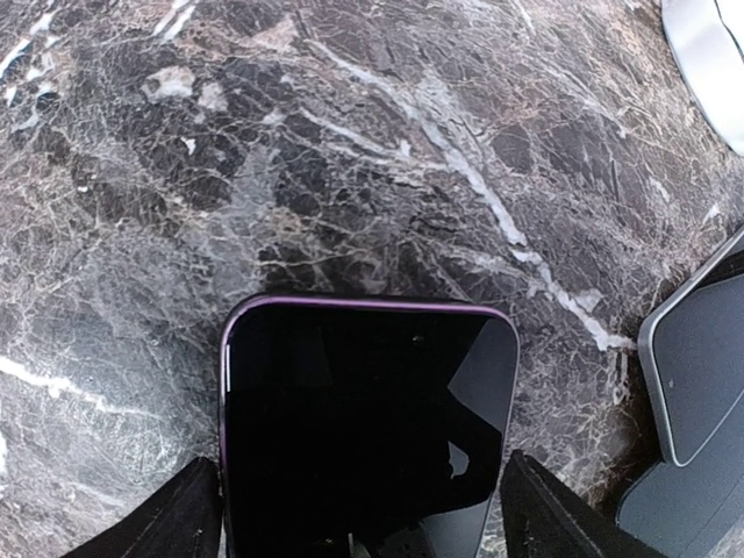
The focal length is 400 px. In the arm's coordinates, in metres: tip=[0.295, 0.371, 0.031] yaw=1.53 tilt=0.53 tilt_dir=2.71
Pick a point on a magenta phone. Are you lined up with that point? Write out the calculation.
Magenta phone: at (365, 407)
Spot straight below the gripper: (362, 482)
Offset right in the picture ≈ 0.000 m
Offset up in the picture ≈ 0.022 m
Picture right, in the arm's axes = (cos(yaw), sin(yaw)) = (cos(1.53), sin(1.53)) = (0.041, 0.999)
Picture up, in the arm's axes = (-sin(yaw), cos(yaw)) = (-0.999, 0.041)
Move = offset right × picture right + offset up × picture up = 0.000 × (0.041, 0.999) + 0.022 × (-0.999, 0.041) = (-0.022, 0.001) m
Goal = tip + move = (0.295, 0.371) + (-0.022, 0.001) = (0.273, 0.372) m
Length of the move = √((-0.022)² + 0.001²) = 0.022 m
Lined up (within 0.02 m)? 0.022 ≥ 0.02, so no
